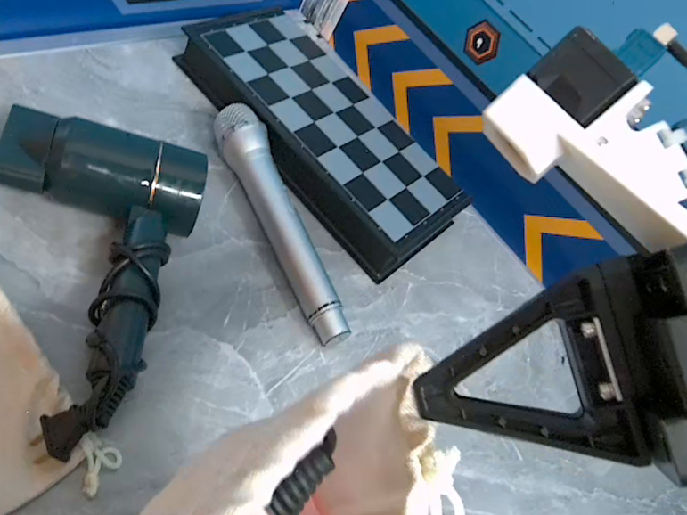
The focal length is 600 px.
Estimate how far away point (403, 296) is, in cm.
57.4
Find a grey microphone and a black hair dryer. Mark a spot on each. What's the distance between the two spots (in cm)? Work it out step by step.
Grey microphone: at (242, 138), depth ~ 55.2 cm
Black hair dryer: at (111, 172), depth ~ 45.1 cm
Offset across the image ~ 10.6 cm
Depth offset = 55.2 - 45.1 = 10.1 cm
Total distance = sqrt(offset across the image**2 + depth offset**2) = sqrt(10.6**2 + 10.1**2) = 14.6 cm
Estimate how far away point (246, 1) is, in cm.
77.9
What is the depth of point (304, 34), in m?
0.704
